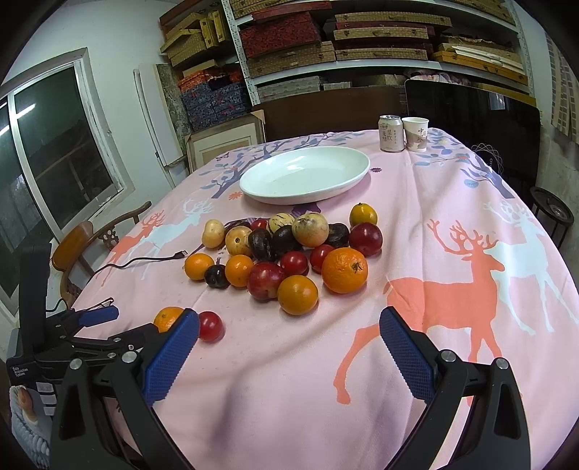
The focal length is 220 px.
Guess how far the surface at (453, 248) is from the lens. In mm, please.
Maybe 219 millimetres.

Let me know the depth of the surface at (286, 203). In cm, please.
It's roughly 34.6 centimetres from the lens.

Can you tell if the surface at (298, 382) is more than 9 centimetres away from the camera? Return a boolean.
true

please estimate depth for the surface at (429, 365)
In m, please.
Approximately 0.061 metres.

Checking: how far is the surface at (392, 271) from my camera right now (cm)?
Approximately 21.3 centimetres.

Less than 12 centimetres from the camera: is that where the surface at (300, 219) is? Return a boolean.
false

